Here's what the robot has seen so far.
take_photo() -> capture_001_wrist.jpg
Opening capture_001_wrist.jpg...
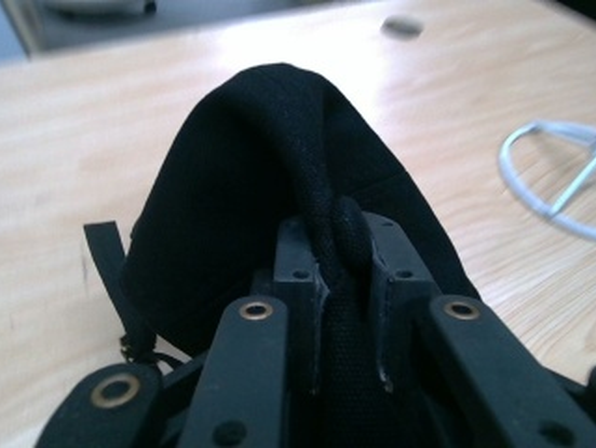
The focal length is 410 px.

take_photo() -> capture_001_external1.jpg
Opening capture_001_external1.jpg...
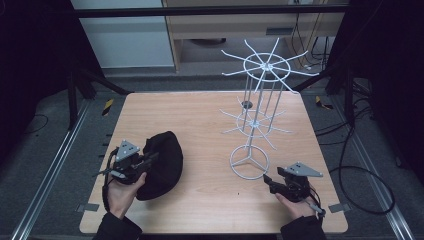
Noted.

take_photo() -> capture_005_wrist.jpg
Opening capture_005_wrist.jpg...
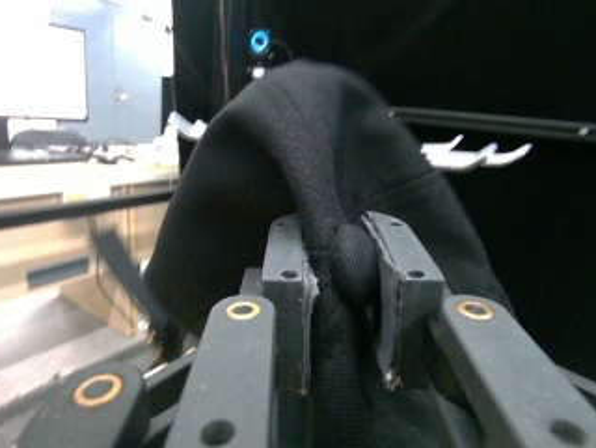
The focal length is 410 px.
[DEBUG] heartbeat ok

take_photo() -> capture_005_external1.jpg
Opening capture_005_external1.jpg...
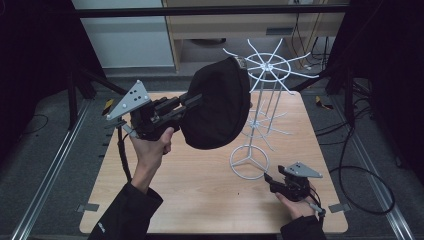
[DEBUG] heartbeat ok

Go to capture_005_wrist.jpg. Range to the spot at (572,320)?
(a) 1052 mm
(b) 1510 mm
(a) 1052 mm
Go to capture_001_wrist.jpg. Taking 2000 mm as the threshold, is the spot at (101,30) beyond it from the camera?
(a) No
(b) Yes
(a) No
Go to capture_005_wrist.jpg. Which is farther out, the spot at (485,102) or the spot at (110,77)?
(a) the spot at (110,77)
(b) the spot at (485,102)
(a) the spot at (110,77)
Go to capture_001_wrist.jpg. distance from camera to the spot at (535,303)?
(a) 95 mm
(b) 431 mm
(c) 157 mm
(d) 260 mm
(d) 260 mm
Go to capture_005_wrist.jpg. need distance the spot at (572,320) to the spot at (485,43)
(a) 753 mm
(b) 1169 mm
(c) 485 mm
(a) 753 mm
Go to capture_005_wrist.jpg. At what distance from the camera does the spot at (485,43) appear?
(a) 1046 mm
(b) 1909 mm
(a) 1046 mm
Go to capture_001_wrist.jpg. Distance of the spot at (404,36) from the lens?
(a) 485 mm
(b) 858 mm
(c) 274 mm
(a) 485 mm
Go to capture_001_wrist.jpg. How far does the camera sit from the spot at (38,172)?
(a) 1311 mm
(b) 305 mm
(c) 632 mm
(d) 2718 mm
(b) 305 mm
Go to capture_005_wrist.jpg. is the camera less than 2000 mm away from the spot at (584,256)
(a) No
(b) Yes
(b) Yes
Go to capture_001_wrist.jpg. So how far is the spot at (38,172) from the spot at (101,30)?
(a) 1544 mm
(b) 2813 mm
(a) 1544 mm
